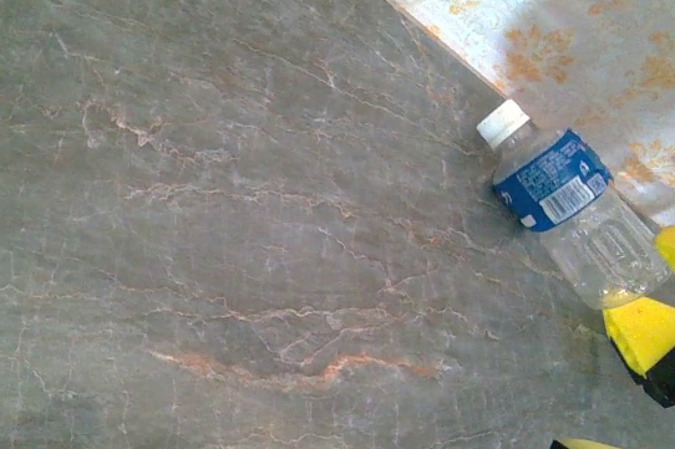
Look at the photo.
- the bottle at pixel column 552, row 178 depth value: 0.323 meters.
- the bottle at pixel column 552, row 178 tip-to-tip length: 0.170 meters.
